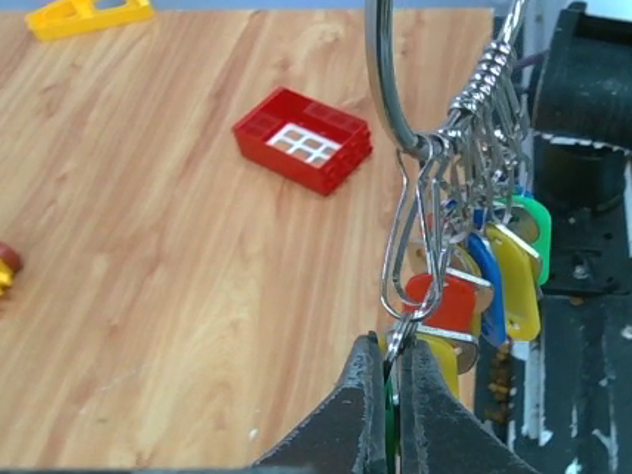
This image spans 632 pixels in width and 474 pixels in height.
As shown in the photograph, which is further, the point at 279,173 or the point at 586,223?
the point at 279,173

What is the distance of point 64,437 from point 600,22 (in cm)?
43.1

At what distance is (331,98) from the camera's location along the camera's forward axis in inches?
24.06

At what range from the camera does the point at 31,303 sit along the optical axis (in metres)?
0.510

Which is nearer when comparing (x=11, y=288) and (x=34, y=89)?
(x=11, y=288)

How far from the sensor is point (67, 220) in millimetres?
562

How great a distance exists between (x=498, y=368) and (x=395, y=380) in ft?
1.070

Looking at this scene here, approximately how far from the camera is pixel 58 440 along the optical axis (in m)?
0.430

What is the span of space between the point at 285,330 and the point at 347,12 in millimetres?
396

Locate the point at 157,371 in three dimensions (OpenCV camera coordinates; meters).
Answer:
(-0.107, 0.093, 0.450)

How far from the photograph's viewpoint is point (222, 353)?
0.450 meters

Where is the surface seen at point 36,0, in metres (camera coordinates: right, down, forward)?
(-0.343, -0.292, 0.862)

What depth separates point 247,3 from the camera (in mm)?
790

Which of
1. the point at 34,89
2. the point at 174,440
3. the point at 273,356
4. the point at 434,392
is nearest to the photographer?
the point at 434,392

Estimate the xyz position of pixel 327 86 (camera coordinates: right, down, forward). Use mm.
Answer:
(13, -143, 623)

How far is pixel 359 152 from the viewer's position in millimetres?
538

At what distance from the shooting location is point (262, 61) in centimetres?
66.5

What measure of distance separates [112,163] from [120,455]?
0.281m

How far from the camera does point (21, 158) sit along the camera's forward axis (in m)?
0.624

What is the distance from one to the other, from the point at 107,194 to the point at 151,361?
0.591ft

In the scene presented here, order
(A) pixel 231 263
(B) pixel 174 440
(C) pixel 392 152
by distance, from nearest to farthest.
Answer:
(B) pixel 174 440 < (A) pixel 231 263 < (C) pixel 392 152

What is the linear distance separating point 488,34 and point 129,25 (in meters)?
0.391
